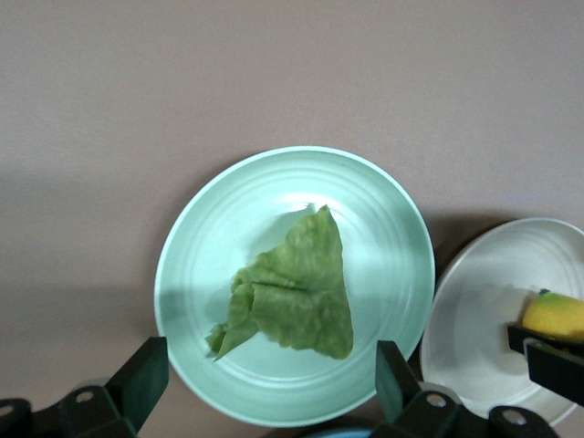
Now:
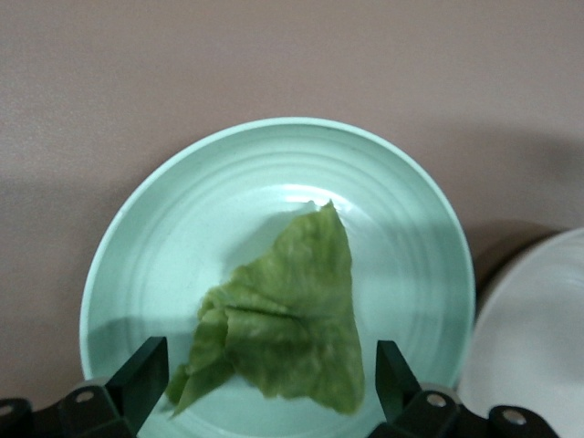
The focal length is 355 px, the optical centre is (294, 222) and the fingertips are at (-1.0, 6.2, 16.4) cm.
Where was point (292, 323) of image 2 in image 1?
[299, 293]
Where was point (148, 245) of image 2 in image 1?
[195, 239]
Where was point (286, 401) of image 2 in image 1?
[296, 351]
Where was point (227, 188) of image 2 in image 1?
[250, 196]
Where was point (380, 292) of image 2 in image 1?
[365, 269]
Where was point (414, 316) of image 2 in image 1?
[391, 285]
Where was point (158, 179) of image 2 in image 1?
[204, 194]
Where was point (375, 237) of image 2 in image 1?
[360, 228]
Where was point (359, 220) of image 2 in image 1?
[349, 215]
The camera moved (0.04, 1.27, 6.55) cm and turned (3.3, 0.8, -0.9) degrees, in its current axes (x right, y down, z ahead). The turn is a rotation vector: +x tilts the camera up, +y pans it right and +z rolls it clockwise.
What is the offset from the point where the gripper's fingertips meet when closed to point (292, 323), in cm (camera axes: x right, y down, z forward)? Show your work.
Same point in image 1: (299, 293)
Lens distortion: small
Without the rotation = (299, 293) rotated by (-3.3, -0.8, 0.9) degrees = (293, 315)
Shift in y = 315 − 323 = -8 px, too small to triangulate
Depth ≈ 17.8 cm
Right of the camera = (x − centre x) × depth ÷ focal length = (292 − 294) × 17.8 ÷ 355 = -0.1 cm
Down from the camera = (y − centre y) × depth ÷ focal length = (323 − 222) × 17.8 ÷ 355 = 5.1 cm
Offset = (right, down, depth) − fingertips = (-0.1, 5.1, 17.8) − (-1.0, 6.2, 16.4) = (0.9, -1.1, 1.4) cm
Between the fingers? maybe
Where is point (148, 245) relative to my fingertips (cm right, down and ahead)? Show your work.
Same point in image 1: (195, 239)
Lens distortion: small
Without the rotation = (195, 239) rotated by (-3.3, -0.8, 0.9) degrees = (189, 258)
Shift in x = 189 − 148 = 41 px
Pixels from centre = 189 − 294 = -105 px
Depth = (focal length × move right − pixels from centre × move ahead) ÷ shift = (355 × 0.04 − (-105) × 6.55) ÷ 41 = (14.2 − (-687.75)) ÷ 41 = 701.95 ÷ 41 = 17.1 cm
Right of the camera = (x − centre x) × depth ÷ focal length = (148 − 294) × 17.1 ÷ 355 = -7.0 cm
Down from the camera = (y − centre y) × depth ÷ focal length = (245 − 222) × 17.1 ÷ 355 = 1.1 cm
Offset = (right, down, depth) − fingertips = (-7.0, 1.1, 17.1) − (-1.0, 6.2, 16.4) = (-6.0, -5.1, 0.7) cm
Between the fingers? no
